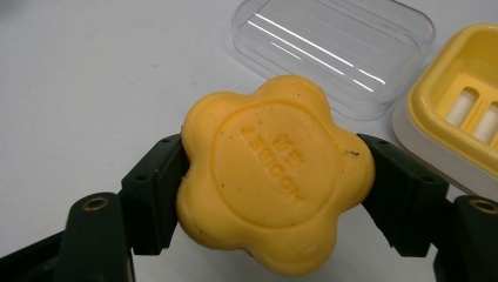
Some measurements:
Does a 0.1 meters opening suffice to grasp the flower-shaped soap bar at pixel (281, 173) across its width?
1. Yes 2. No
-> 1. Yes
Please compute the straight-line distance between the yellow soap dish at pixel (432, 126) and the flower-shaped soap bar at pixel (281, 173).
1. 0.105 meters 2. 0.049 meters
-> 1. 0.105 meters
